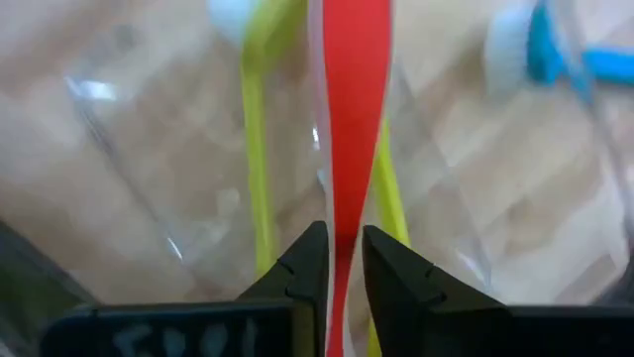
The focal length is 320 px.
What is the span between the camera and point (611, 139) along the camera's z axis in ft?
0.643

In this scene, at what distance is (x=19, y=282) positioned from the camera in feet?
0.516

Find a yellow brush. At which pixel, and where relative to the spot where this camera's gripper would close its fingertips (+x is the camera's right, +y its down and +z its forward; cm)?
(252, 149), offset (-4.4, -3.5, 5.2)

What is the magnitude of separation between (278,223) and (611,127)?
0.209 meters

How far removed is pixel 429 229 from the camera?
0.189 meters

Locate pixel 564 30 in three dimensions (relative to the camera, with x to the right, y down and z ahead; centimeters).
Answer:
(13.5, -8.4, 17.6)

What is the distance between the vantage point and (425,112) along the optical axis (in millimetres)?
172

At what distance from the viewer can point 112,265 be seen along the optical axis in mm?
163

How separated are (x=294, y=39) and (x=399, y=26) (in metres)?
0.053

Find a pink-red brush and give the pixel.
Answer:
[353, 109]

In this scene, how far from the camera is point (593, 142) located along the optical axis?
0.194m

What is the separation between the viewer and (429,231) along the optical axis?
0.189 meters

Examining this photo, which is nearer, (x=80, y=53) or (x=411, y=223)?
(x=80, y=53)

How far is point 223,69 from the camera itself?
0.498 ft

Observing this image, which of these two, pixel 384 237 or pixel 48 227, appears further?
pixel 48 227

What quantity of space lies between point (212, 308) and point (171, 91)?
5.52 inches

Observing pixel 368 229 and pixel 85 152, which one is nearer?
pixel 368 229

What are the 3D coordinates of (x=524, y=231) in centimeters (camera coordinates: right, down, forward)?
(12.9, 3.1, 20.0)

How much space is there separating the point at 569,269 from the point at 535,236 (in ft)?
0.131
